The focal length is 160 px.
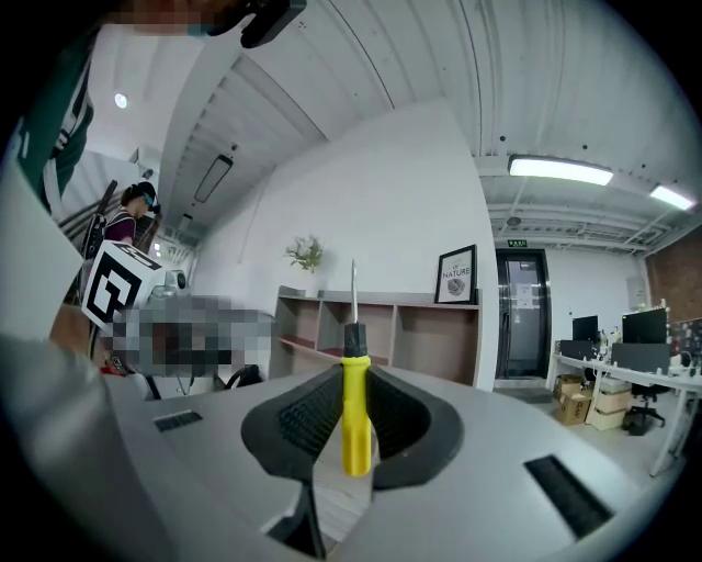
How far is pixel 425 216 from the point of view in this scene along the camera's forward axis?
27.18 inches

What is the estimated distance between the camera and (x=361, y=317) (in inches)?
28.51

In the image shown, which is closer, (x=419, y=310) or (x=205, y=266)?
(x=419, y=310)

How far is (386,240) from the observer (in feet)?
2.482

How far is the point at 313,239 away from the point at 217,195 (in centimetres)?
286.9

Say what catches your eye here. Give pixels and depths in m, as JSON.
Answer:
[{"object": "screwdriver", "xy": [353, 423], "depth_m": 0.096}]

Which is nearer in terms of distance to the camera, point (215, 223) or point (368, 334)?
point (368, 334)

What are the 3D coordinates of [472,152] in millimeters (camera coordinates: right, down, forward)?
(1214, -1372, 1256)

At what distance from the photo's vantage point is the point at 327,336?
2.301ft

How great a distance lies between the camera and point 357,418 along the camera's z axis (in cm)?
9.7

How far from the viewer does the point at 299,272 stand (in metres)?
0.986

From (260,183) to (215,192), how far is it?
1.118 m

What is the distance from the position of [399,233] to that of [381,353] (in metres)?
0.537

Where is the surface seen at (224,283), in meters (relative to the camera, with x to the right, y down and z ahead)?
(-1.513, 0.017, 1.596)

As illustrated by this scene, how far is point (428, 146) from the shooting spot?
767mm

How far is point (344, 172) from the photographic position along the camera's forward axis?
103.1 cm

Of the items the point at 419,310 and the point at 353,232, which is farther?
the point at 353,232

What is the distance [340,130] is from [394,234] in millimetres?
1320
